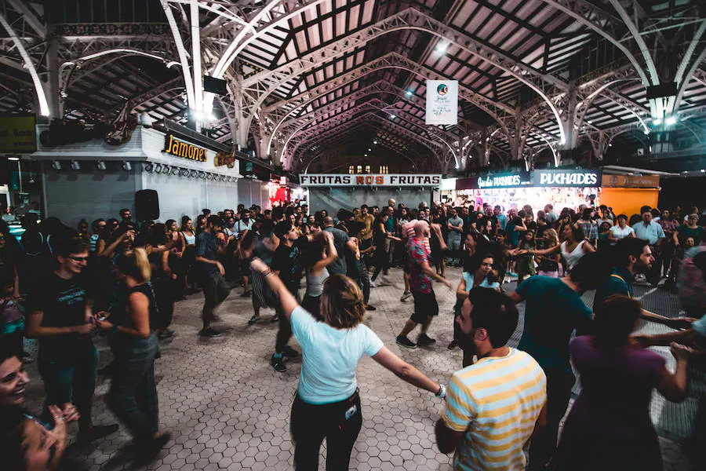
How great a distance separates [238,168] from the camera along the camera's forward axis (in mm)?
16203

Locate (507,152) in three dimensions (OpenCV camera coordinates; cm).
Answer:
(1651, -882, 3569)

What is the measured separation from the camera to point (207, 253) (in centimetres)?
520

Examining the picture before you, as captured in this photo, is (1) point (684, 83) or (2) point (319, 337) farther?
(1) point (684, 83)

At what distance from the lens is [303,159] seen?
155 feet

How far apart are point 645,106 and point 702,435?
2480 cm

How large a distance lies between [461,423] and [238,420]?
2.65m

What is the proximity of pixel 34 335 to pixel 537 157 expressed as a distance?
140 ft

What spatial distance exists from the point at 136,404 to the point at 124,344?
0.51 m

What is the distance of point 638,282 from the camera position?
859cm

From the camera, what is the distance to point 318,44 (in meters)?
16.2

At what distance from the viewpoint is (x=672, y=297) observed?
7.36 metres

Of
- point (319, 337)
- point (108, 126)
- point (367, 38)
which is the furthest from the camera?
point (367, 38)

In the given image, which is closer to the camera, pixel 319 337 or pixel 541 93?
pixel 319 337

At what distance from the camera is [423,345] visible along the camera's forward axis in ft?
16.1

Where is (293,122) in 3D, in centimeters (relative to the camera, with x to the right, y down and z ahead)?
(-469, -891, 2652)

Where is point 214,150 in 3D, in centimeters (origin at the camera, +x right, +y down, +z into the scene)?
(-554, -340, 1339)

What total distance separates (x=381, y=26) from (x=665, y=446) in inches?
653

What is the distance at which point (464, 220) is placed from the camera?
11492 millimetres

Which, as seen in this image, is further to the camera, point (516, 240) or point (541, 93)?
point (541, 93)

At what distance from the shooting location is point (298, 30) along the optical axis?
532 inches

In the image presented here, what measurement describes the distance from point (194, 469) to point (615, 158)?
117ft

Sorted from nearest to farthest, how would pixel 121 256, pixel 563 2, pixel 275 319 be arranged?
pixel 121 256, pixel 275 319, pixel 563 2
